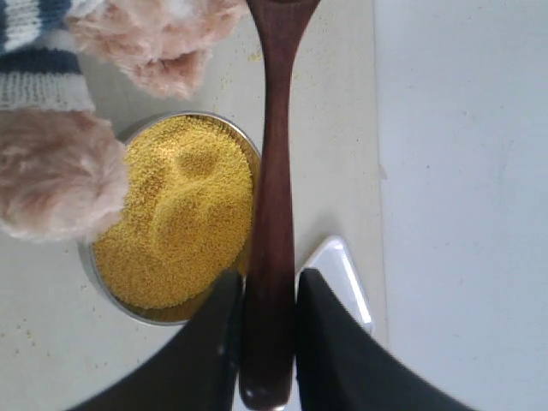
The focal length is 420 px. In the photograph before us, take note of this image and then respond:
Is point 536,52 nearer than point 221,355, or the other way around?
point 221,355

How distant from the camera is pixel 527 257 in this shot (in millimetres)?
472

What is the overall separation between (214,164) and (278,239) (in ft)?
0.683

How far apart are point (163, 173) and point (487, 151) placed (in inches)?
14.50

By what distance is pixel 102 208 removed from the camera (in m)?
0.151

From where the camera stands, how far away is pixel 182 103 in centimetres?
33.7

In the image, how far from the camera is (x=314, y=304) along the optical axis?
9.4 cm

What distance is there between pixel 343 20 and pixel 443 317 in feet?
1.312

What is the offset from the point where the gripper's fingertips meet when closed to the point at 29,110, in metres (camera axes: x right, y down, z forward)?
(-0.079, -0.057, 0.020)

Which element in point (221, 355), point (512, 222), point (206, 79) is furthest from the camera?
point (512, 222)

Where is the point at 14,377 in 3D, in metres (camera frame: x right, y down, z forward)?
(-0.164, 0.121, 0.270)

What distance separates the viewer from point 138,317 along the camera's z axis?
0.844 feet

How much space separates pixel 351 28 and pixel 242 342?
467 mm

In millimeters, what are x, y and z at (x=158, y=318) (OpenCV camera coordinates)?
(-73, 84, 272)

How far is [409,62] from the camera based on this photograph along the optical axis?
0.512 meters

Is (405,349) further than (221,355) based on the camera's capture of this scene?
Yes

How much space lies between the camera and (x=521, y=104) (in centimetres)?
43.9

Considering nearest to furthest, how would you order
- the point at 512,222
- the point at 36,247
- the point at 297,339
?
the point at 297,339
the point at 36,247
the point at 512,222

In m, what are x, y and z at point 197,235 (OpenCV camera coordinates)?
(-0.055, 0.036, 0.311)

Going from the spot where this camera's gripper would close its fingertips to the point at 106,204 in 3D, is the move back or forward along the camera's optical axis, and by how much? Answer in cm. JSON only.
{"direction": "forward", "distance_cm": 3.2}

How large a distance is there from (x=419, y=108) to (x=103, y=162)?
0.449 metres

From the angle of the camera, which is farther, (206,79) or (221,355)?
(206,79)

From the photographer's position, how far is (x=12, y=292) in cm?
26.5

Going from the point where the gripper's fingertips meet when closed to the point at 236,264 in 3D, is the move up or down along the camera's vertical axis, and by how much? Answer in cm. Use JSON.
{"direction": "down", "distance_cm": 2.8}

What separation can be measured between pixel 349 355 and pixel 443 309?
549 millimetres

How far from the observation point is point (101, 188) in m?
0.149

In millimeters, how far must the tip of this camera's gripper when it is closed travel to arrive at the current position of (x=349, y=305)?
457
